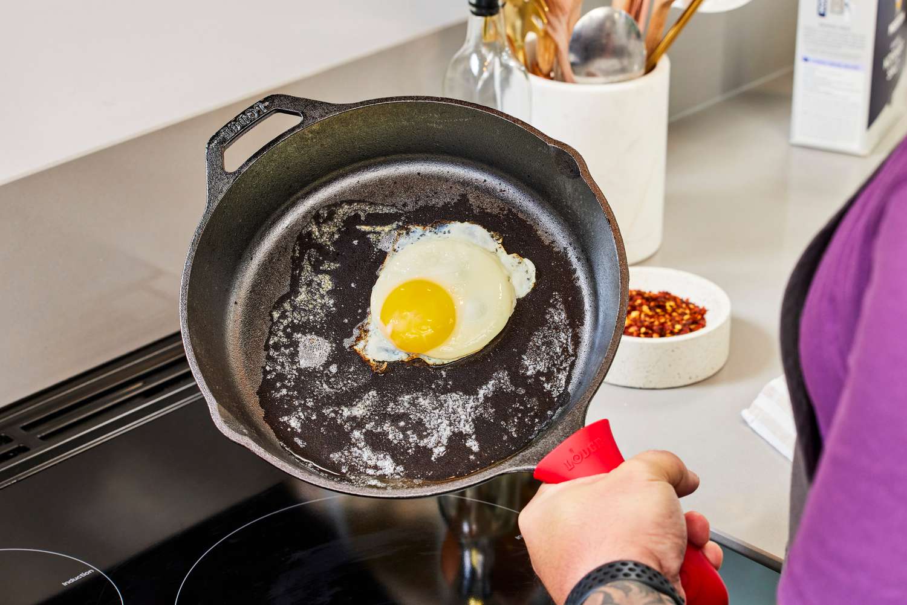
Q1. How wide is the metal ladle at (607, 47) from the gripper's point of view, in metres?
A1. 0.061 metres

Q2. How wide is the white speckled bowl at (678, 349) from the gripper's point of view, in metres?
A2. 0.090 metres

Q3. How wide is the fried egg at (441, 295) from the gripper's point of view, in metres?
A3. 0.090 metres

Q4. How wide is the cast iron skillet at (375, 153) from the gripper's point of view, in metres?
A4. 0.269 metres

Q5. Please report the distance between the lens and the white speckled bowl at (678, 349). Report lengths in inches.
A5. 36.1 inches

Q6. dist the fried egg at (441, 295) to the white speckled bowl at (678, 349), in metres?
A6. 0.190 metres

